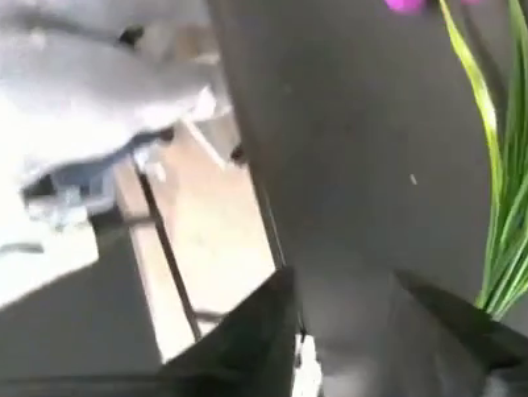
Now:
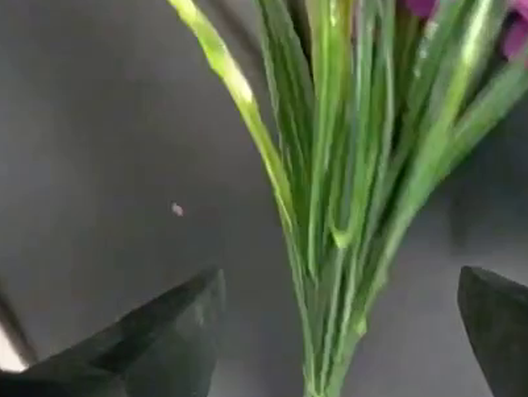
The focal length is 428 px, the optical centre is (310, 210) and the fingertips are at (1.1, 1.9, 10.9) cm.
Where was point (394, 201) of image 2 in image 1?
out of view
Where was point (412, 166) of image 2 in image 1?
out of view
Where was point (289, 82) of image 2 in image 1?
[521, 119]
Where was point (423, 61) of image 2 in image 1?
out of view
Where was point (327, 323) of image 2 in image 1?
[502, 280]
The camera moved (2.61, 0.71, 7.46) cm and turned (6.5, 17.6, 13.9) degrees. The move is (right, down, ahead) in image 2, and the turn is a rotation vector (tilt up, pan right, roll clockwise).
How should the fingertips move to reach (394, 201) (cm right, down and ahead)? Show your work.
Match in image 1: out of view, so can't triangulate
Depth ~ 11.1 cm
Right of the camera = (x - centre x) * depth / focal length = (394 - 310) * 11.1 / 428 = 2.2 cm
Down from the camera = (y - centre y) * depth / focal length = (201 - 210) * 11.1 / 428 = -0.2 cm
From the fingertips = (right, down, depth) - fingertips = (2.2, -0.2, 11.1) - (1.1, 1.9, 10.9) = (1.1, -2.1, 0.2) cm
Between the fingers? no
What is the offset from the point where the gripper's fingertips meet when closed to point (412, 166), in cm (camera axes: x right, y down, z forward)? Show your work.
Match in image 1: out of view, so can't triangulate
Depth ~ 10.6 cm
Right of the camera = (x - centre x) * depth / focal length = (412 - 310) * 10.6 / 428 = 2.5 cm
Down from the camera = (y - centre y) * depth / focal length = (166 - 210) * 10.6 / 428 = -1.1 cm
From the fingertips = (right, down, depth) - fingertips = (2.5, -1.1, 10.6) - (1.1, 1.9, 10.9) = (1.4, -3.0, -0.3) cm
Between the fingers? no
